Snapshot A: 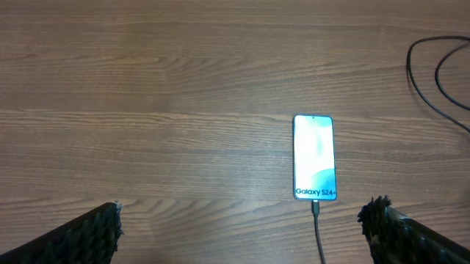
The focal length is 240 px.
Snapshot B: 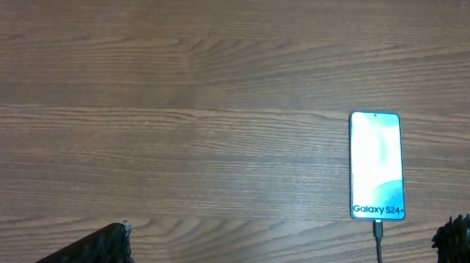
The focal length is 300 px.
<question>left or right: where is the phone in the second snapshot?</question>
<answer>right</answer>
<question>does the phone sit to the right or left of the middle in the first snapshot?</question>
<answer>right</answer>
